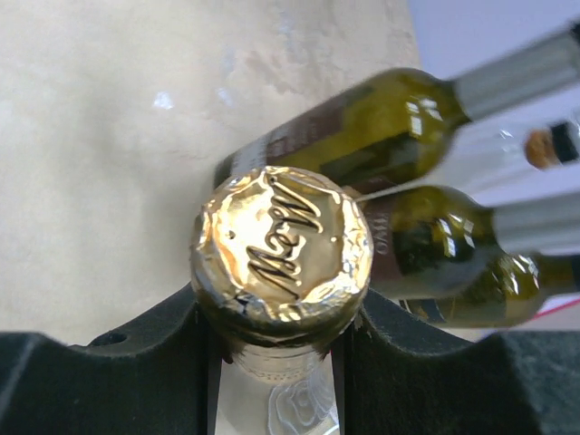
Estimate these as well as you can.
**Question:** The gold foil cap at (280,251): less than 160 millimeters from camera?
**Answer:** yes

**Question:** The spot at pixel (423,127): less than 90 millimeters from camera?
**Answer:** no

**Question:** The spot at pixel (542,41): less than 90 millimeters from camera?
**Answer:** no

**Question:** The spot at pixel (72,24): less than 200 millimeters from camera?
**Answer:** no

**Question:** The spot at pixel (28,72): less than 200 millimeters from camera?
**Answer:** no

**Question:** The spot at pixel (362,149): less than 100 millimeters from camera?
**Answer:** no

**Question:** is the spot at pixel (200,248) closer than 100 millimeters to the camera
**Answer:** yes

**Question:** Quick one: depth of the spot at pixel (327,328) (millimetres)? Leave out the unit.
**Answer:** 79

